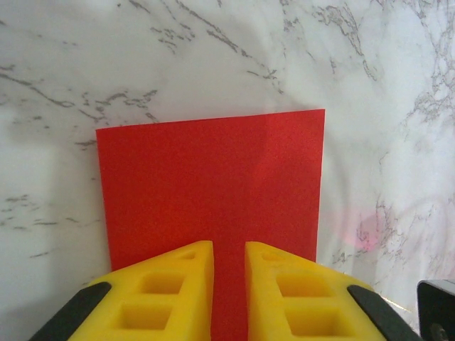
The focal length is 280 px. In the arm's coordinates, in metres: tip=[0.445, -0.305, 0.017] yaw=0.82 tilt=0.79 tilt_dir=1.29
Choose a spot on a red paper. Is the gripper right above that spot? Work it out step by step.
Red paper: at (229, 181)
Where the gripper would land: (222, 252)
Offset right in the image: about 0.003 m
Offset up in the image: about 0.025 m
Image right, in the arm's axes = (cos(yaw), sin(yaw)) = (cos(0.82), sin(0.82)) = (0.682, 0.731)
Image up, in the arm's axes = (-sin(yaw), cos(yaw)) = (-0.731, 0.682)
Move = offset right * image right + offset up * image up = 0.003 * (0.682, 0.731) + 0.025 * (-0.731, 0.682) = (-0.016, 0.019) m
Goal = tip + move = (0.445, -0.305) + (-0.016, 0.019) = (0.429, -0.286) m
Distance to move = sqrt((-0.016)^2 + 0.019^2) = 0.025 m
Lined up (within 0.02 m)? 0.025 >= 0.02, so no
